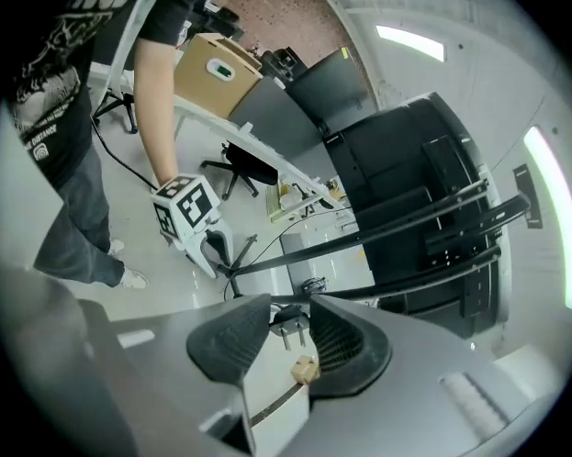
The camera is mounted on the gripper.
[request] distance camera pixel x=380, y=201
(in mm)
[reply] 479 mm
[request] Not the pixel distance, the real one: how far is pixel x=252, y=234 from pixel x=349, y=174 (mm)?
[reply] 1035 mm
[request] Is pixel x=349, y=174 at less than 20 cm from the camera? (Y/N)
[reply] N
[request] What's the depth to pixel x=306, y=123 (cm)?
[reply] 54.4 cm
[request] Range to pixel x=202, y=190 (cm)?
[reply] 18.5 cm
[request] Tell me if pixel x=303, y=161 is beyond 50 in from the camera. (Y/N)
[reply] N
